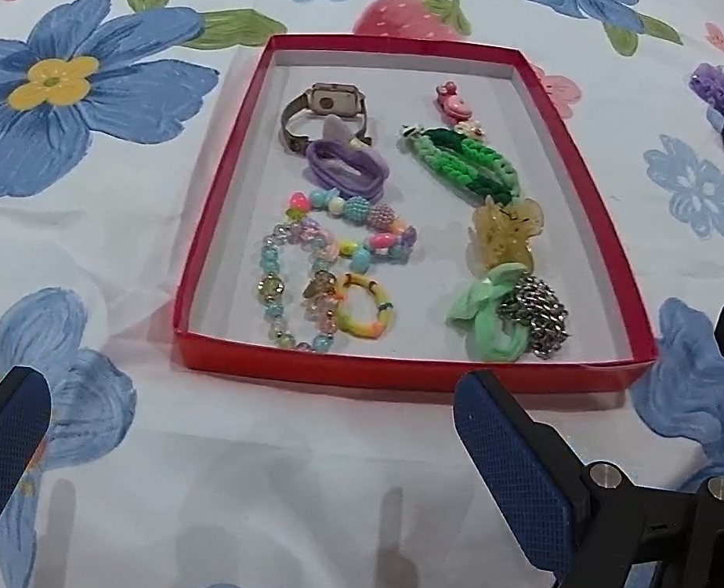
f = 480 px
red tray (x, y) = (219, 191)
